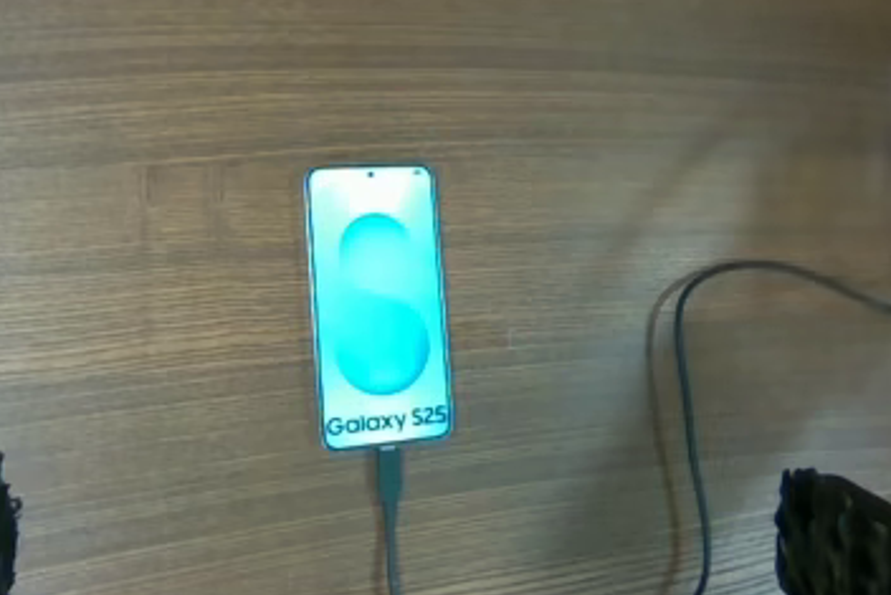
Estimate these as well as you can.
the phone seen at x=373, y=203 axial distance ahead of gripper (meters) = 0.325
the phone left/right of gripper = left
